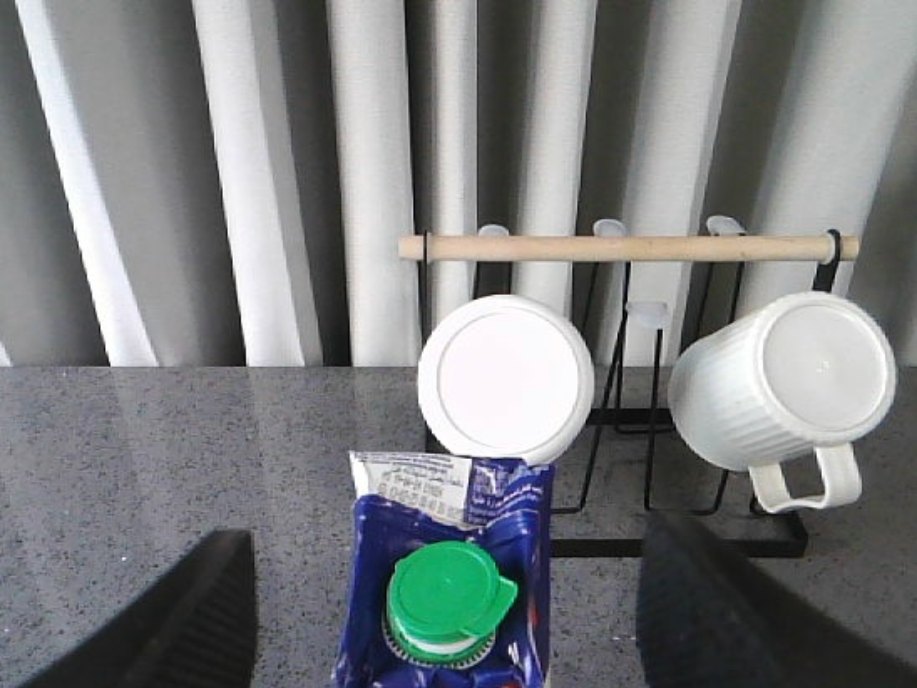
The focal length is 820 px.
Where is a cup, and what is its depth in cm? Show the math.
Location: (790, 384)
Edges: (703, 457), (894, 360)
Size in the image = √((894 − 703)² + (457 − 360)²) = 214 px
Actual size ≈ 10.9 cm
Distance from the camera = focal length × actual size ÷ size in the image = 820 × 10.9 ÷ 214 = 41.8 cm
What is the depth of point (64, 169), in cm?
55.5
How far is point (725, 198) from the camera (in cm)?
60.3
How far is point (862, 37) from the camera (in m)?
0.510
